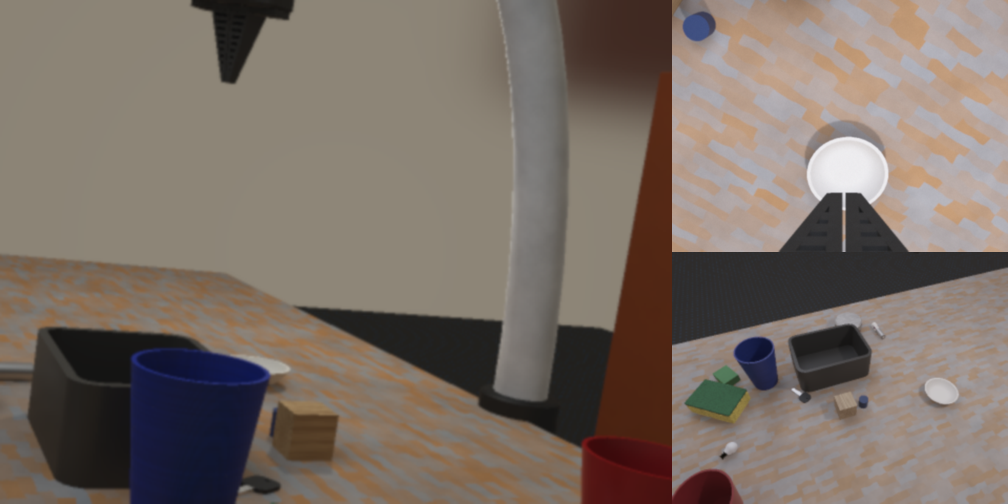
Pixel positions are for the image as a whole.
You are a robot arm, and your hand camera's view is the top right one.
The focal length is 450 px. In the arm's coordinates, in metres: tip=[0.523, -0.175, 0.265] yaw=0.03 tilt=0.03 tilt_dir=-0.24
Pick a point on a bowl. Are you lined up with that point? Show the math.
Bowl: at (847, 169)
Where the gripper would land: (834, 31)
Error right in the picture ≈ 0.012 m
Error up in the picture ≈ -0.135 m
Picture right, in the arm's axes = (cos(yaw), sin(yaw)) = (cos(0.03), sin(0.03)) = (1.000, 0.030)
Picture up, in the arm's axes = (-sin(yaw), cos(yaw)) = (-0.030, 1.000)
Move = error right × picture right + error up × picture up = 0.012 × (1.000, 0.030) + (-0.135) × (-0.030, 1.000) = (0.016, -0.135) m
Goal = tip + move = (0.523, -0.175) + (0.016, -0.135) = (0.539, -0.310) m
Length of the move = √(0.016² + (-0.135)²) = 0.136 m
Lined up (within 0.02 m)? 0.136 ≥ 0.02, so no
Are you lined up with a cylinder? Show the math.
Cylinder: at (699, 26)
Where the gripper would land: (834, 31)
Error right in the picture ≈ -0.114 m
Error up in the picture ≈ 0.009 m
Picture right, in the arm's axes = (cos(yaw), sin(yaw)) = (cos(0.03), sin(0.03)) = (1.000, 0.030)
Picture up, in the arm's axes = (-sin(yaw), cos(yaw)) = (-0.030, 1.000)
Move = error right × picture right + error up × picture up = -0.114 × (1.000, 0.030) + 0.009 × (-0.030, 1.000) = (-0.114, 0.006) m
Goal = tip + move = (0.523, -0.175) + (-0.114, 0.006) = (0.409, -0.169) m
Length of the move = √((-0.114)² + 0.006²) = 0.114 m
Lined up (within 0.02 m)? 0.114 ≥ 0.02, so no
